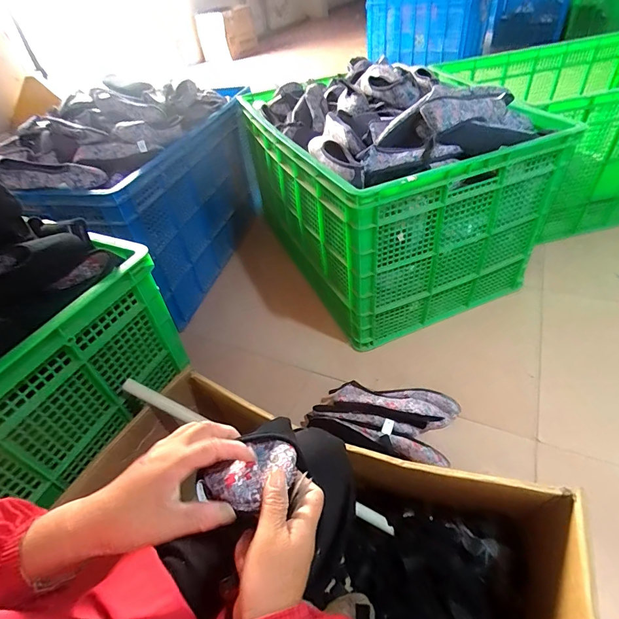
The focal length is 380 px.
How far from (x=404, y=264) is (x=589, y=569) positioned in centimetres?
69.4

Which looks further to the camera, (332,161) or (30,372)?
(332,161)

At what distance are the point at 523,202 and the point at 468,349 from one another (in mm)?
437

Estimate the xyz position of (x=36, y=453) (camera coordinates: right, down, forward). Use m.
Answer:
(-0.449, 0.236, 0.618)

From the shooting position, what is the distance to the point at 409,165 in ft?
3.00

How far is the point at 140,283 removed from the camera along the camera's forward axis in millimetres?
718

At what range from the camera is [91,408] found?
2.289ft

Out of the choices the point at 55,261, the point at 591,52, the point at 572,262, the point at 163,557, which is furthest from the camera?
the point at 591,52

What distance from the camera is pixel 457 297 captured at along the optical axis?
118.2cm

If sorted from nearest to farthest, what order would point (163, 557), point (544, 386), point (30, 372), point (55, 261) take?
point (163, 557) → point (30, 372) → point (55, 261) → point (544, 386)

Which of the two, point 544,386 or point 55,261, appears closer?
point 55,261

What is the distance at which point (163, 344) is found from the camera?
32.86 inches

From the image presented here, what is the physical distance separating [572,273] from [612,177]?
37.5 centimetres

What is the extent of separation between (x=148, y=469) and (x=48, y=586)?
125mm

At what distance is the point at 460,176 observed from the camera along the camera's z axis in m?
0.88

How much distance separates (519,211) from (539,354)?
411 millimetres

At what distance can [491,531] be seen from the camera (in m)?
0.69

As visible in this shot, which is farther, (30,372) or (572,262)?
(572,262)

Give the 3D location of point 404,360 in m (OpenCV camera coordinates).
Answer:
(0.282, 0.152, 1.114)

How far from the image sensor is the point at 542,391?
1003 millimetres

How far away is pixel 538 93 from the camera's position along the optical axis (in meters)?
1.75

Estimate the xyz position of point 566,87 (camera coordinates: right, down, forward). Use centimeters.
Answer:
(121.3, -105.0, 177.8)

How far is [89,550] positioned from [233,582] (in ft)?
0.41
